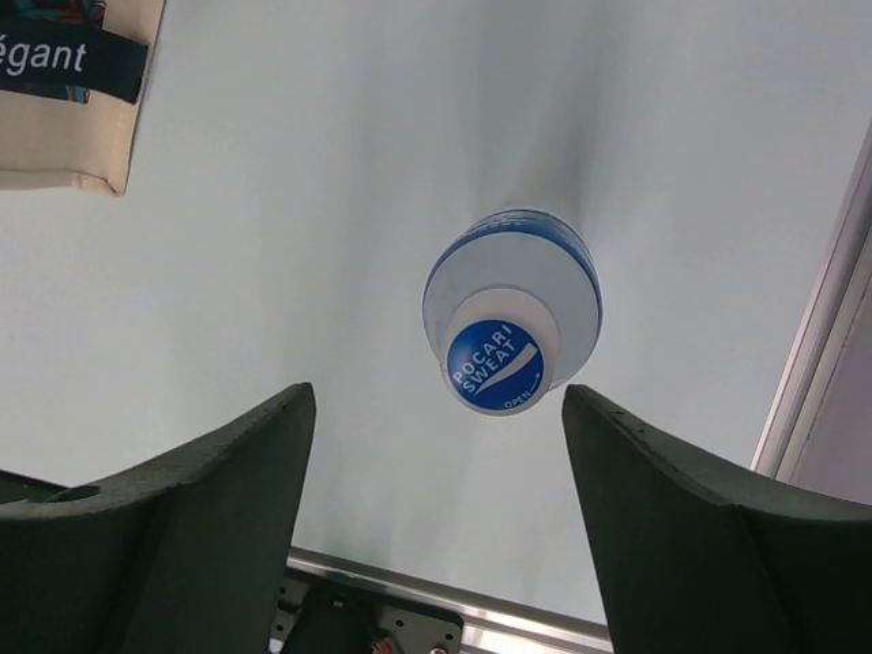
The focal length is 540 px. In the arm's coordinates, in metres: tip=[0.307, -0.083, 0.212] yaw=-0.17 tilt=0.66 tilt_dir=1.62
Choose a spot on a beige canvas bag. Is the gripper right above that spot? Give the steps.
Beige canvas bag: pixel (56, 142)
Spot straight below the gripper: (493, 281)
Offset right in the picture: about -0.272 m
Offset up in the picture: about 0.087 m
Picture right, in the arm's axes = (cos(yaw), sin(yaw)) = (cos(-0.17), sin(-0.17)) = (0.986, -0.169)
Picture up, in the arm's axes = (-sin(yaw), cos(yaw)) = (0.169, 0.986)
Move = offset right * picture right + offset up * picture up = -0.272 * (0.986, -0.169) + 0.087 * (0.169, 0.986) = (-0.253, 0.132) m
Goal = tip + move = (0.307, -0.083) + (-0.253, 0.132) = (0.054, 0.049) m
Length of the move = sqrt((-0.253)^2 + 0.132^2) = 0.285 m
Lined up (within 0.02 m)? 0.285 >= 0.02, so no
